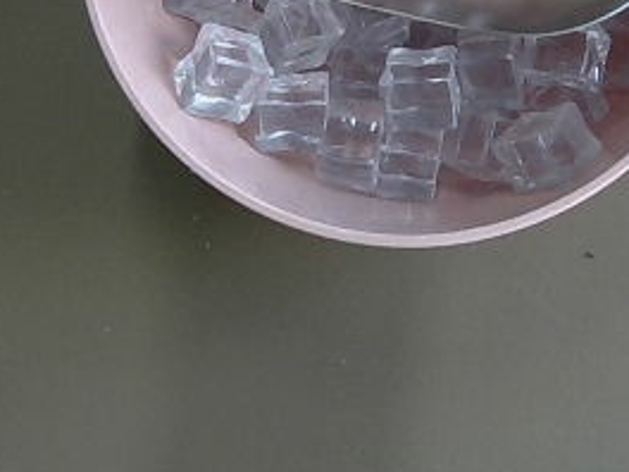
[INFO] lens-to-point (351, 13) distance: 0.349 m
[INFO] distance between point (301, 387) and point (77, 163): 0.120 m
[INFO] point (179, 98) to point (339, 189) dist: 0.059 m
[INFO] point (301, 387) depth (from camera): 0.411 m
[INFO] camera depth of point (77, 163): 0.428 m
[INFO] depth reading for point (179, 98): 0.346 m
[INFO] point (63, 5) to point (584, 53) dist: 0.208 m
